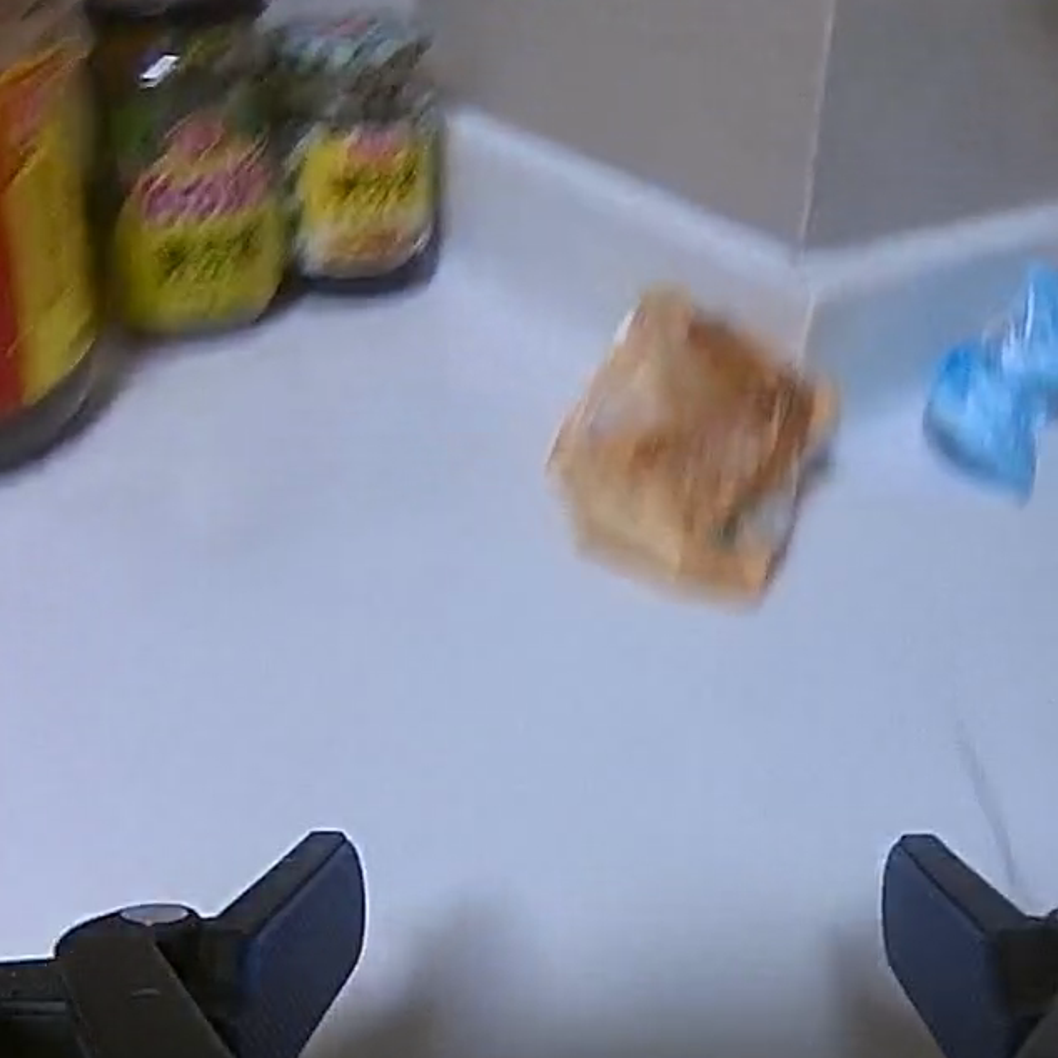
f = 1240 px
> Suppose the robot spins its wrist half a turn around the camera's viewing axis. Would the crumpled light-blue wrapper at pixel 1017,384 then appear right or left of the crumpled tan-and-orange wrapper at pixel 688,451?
left
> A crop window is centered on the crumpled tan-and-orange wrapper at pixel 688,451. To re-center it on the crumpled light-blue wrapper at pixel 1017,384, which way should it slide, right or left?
right
